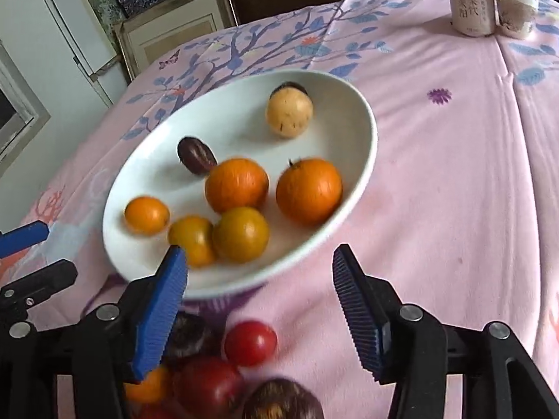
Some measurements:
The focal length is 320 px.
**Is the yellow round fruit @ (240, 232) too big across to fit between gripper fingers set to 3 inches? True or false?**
false

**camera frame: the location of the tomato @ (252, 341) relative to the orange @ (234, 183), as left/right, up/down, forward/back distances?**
right: 0.5 inches, down: 3.3 inches and back: 2.4 inches

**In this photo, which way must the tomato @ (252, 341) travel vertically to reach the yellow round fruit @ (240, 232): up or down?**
up

